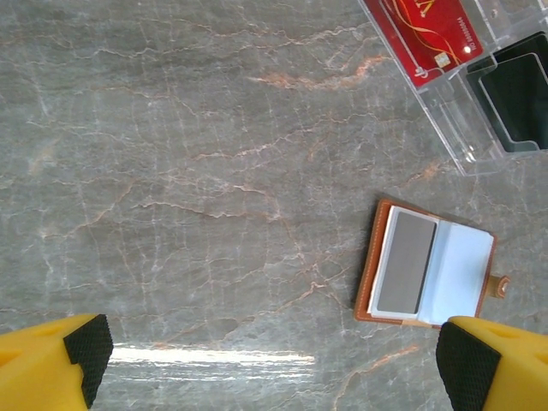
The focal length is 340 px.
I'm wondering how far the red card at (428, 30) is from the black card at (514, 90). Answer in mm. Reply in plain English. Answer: Roughly 84 millimetres.
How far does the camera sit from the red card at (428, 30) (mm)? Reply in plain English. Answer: It's roughly 262 millimetres from the lens.
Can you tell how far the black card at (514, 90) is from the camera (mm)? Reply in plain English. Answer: The camera is 267 millimetres from the black card at (514, 90).
